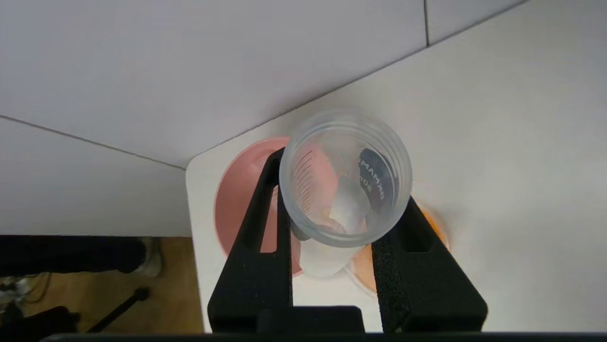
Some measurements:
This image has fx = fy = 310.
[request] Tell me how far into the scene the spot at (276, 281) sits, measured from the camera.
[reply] About 7.2 centimeters from the camera.
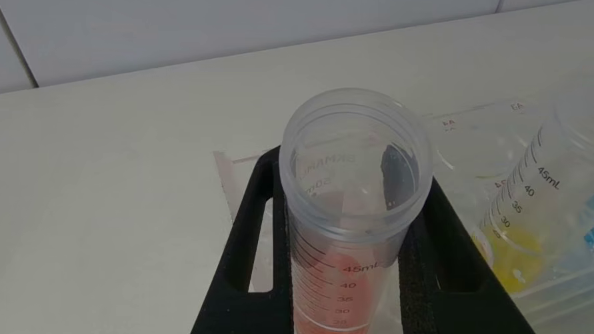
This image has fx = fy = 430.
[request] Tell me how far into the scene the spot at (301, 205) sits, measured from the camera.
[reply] About 9.2 centimeters from the camera.
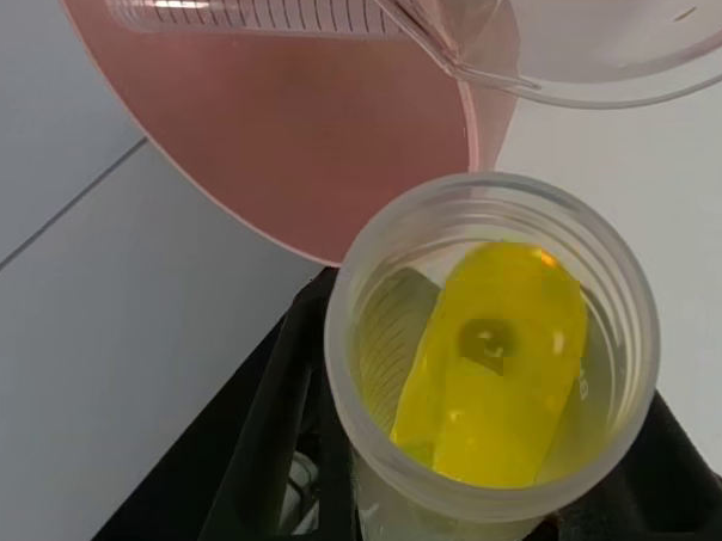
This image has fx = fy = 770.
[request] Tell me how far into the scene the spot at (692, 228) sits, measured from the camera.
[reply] About 26.4 centimeters from the camera.
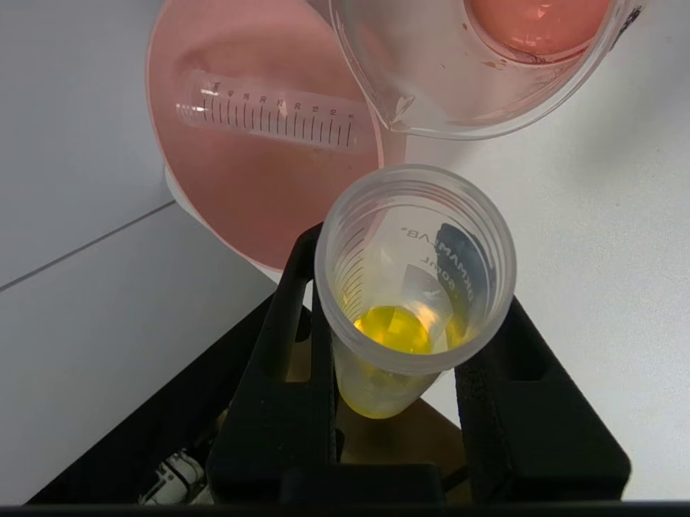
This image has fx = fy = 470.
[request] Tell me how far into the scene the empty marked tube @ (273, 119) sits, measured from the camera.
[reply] About 24.6 centimeters from the camera.
